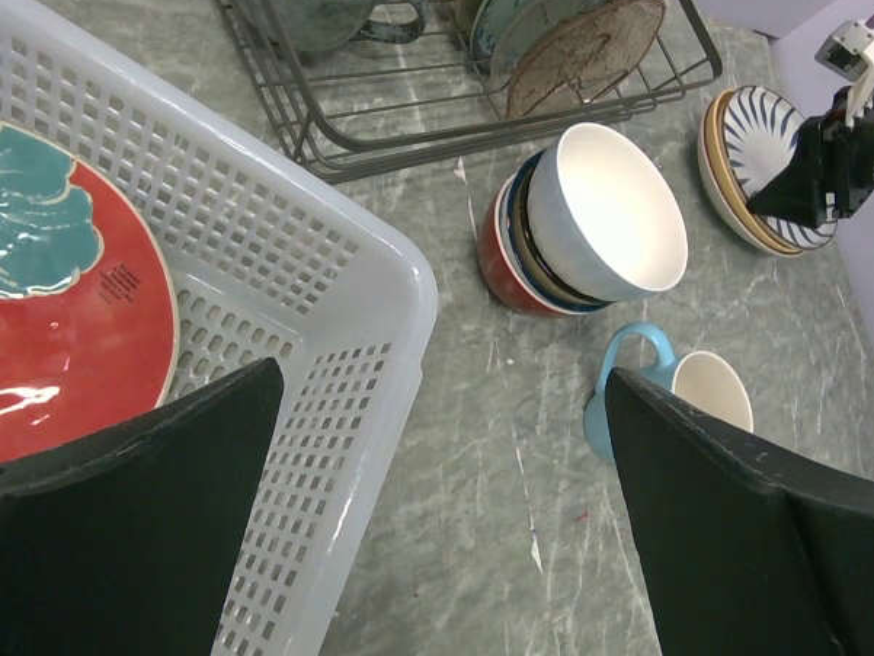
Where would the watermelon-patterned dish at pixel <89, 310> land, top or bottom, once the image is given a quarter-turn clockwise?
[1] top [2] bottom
[1] top
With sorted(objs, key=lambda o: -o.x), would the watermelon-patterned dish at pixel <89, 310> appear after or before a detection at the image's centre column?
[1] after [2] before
[1] after
